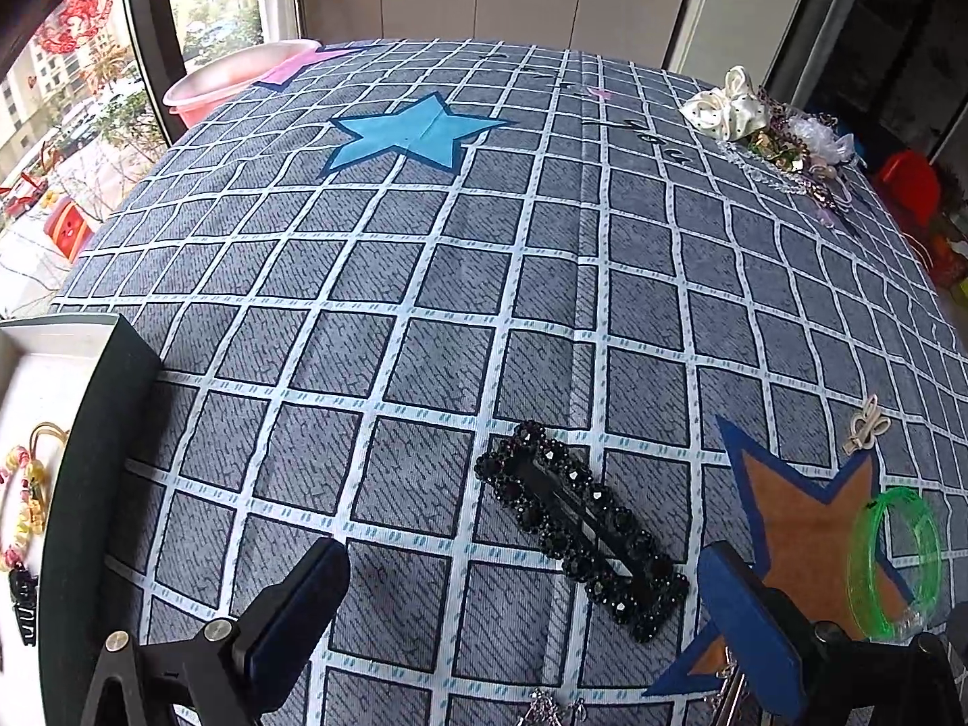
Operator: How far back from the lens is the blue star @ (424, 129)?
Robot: Its depth is about 22.0 centimetres.
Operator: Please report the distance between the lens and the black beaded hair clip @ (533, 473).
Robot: Estimated at 13.0 centimetres.
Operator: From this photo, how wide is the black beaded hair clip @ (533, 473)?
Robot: 2.7 centimetres or so.
